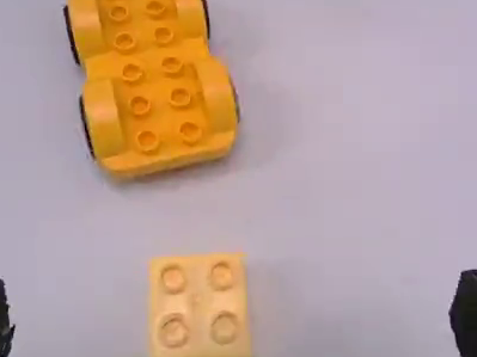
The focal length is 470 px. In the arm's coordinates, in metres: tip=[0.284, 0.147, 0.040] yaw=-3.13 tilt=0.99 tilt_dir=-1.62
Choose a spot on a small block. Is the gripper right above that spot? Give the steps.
Small block: at (202, 326)
Going straight down, the gripper lands at: (217, 334)
Offset right in the picture ≈ -0.005 m
Offset up in the picture ≈ 0.002 m
Picture right, in the arm's axes = (cos(yaw), sin(yaw)) = (cos(-3.13), sin(-3.13)) = (-1.000, -0.012)
Picture up, in the arm's axes = (-sin(yaw), cos(yaw)) = (0.012, -1.000)
Move = offset right · picture right + offset up · picture up = -0.005 · (-1.000, -0.012) + 0.002 · (0.012, -1.000) = (0.005, -0.002) m
New position = tip + move = (0.284, 0.147) + (0.005, -0.002) = (0.289, 0.145) m
Length of the move = √(0.005² + (-0.002)²) = 0.005 m
Lined up (within 0.02 m)? 0.005 < 0.02, so yes
